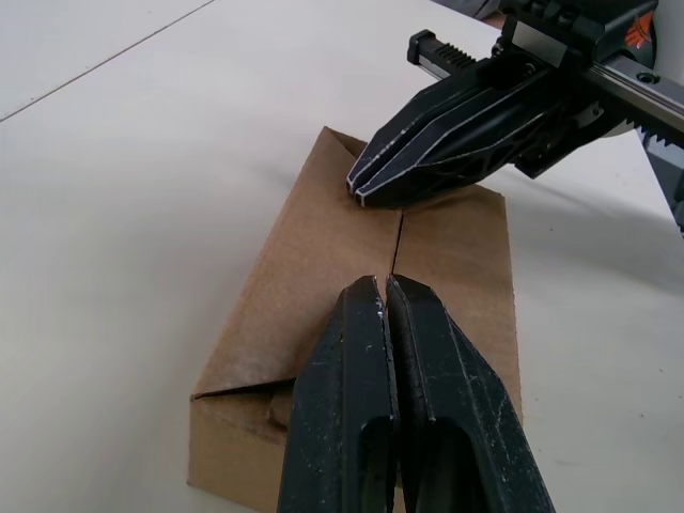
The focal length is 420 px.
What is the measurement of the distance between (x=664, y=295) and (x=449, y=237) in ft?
0.681

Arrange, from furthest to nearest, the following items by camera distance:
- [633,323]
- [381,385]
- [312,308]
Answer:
[633,323] > [312,308] > [381,385]

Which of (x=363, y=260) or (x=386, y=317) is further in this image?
(x=363, y=260)

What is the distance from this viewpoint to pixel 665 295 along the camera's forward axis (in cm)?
25.3

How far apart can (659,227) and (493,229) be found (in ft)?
0.852

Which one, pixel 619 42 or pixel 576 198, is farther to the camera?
pixel 576 198

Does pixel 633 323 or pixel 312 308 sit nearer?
pixel 312 308

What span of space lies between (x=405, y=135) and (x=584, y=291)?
0.172m

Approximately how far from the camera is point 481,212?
13.8cm

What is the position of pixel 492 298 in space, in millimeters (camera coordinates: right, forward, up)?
(41, 117, -12)

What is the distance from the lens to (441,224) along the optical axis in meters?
0.131

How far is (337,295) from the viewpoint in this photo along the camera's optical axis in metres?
0.103

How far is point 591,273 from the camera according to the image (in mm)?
251

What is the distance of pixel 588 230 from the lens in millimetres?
284

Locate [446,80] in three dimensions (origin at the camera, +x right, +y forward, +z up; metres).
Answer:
(0.033, 0.133, 0.056)

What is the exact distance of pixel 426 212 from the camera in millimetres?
132

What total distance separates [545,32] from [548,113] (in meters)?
0.025

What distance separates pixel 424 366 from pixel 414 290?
0.020 meters

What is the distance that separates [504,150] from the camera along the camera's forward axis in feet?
0.415

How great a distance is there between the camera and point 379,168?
0.411 feet

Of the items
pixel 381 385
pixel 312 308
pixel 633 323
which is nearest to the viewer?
pixel 381 385

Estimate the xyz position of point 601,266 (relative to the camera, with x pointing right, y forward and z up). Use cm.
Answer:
(16.0, 25.8, -0.7)
